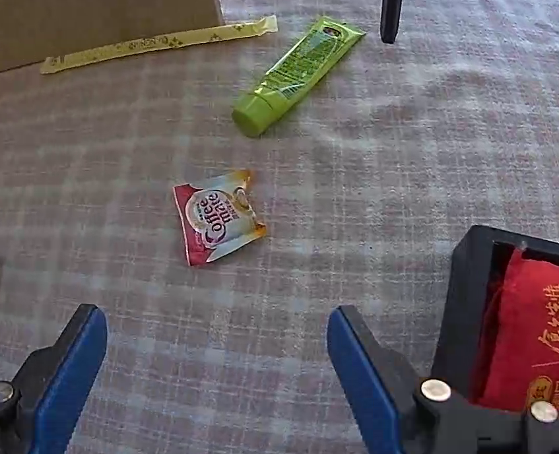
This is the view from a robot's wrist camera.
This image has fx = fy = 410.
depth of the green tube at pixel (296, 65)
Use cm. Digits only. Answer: 31.5
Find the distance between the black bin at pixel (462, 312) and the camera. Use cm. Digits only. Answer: 20.1
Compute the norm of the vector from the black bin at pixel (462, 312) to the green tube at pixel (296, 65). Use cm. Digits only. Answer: 22.7
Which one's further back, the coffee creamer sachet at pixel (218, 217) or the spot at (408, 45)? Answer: spot at (408, 45)
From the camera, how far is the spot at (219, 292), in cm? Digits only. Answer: 26.5
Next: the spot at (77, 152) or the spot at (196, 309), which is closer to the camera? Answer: spot at (196, 309)
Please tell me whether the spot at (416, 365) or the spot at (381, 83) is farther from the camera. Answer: spot at (381, 83)
